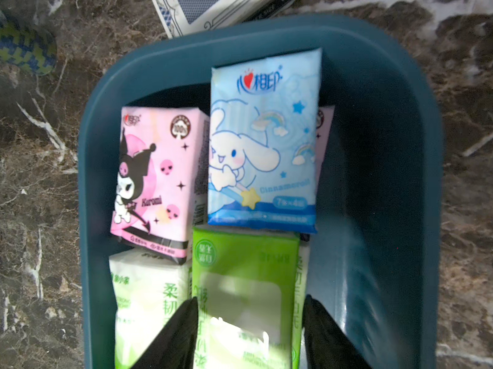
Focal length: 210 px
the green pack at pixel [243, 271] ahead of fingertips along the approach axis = 0.8 centimetres
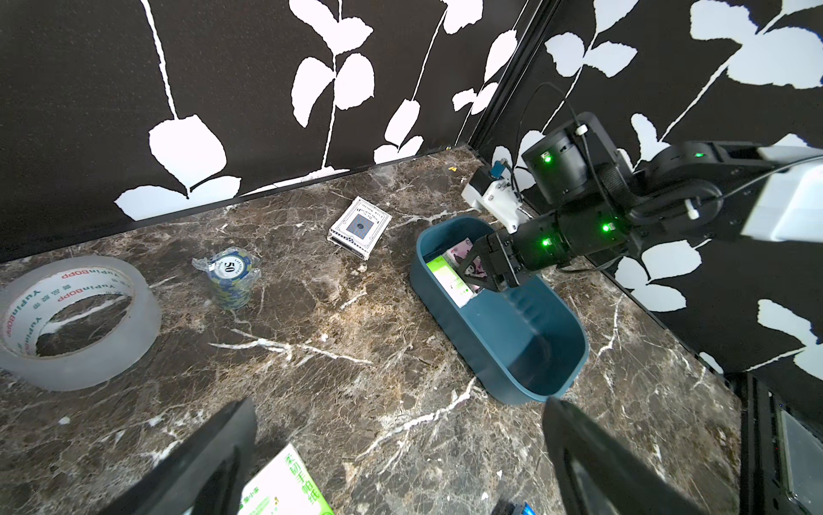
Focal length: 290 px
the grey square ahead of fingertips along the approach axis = 34.5 centimetres
